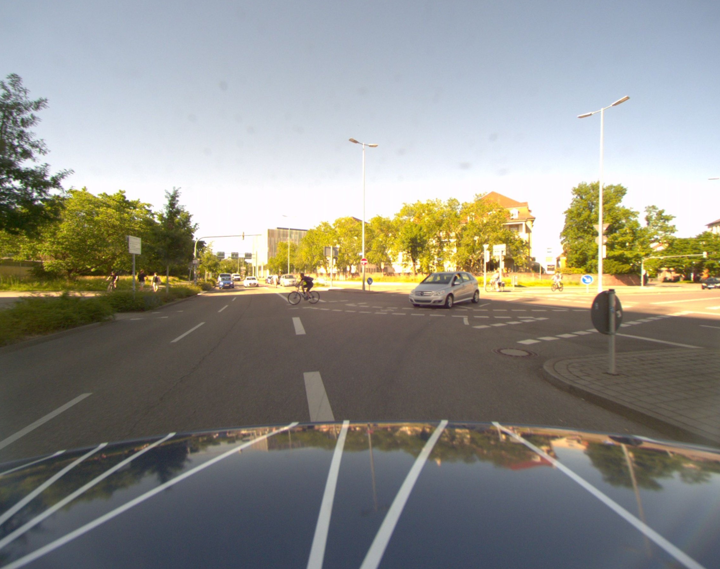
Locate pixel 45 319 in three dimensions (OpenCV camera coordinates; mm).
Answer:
(-8313, 917, 7280)

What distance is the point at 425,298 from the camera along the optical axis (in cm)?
1322

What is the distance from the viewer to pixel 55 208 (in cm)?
671

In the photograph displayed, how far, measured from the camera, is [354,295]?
73.3 ft

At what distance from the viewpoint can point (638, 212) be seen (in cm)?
6020

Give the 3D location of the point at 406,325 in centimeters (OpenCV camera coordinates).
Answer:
(145, 129, 937)

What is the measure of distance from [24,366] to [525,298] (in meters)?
20.0

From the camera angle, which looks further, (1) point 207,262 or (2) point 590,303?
(1) point 207,262

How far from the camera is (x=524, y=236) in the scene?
67.7 m

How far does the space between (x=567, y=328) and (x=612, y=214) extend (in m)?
69.1

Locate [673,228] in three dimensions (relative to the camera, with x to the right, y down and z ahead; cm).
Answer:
(5717, -1024, 5556)

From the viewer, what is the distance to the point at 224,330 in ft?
28.7

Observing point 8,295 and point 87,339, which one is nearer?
point 87,339

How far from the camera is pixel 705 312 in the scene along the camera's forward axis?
11.6 meters

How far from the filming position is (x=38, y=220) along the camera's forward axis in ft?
22.2

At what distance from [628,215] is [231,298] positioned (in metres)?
76.4

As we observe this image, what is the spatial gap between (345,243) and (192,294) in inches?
2151

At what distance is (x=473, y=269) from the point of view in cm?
6497

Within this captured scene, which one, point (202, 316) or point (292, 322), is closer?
point (292, 322)

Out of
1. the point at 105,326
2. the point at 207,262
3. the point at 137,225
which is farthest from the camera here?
the point at 207,262

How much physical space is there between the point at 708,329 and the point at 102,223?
107 ft

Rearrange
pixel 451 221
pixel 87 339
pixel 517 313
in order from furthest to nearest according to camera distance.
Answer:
pixel 451 221
pixel 517 313
pixel 87 339

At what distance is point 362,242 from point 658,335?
6738cm
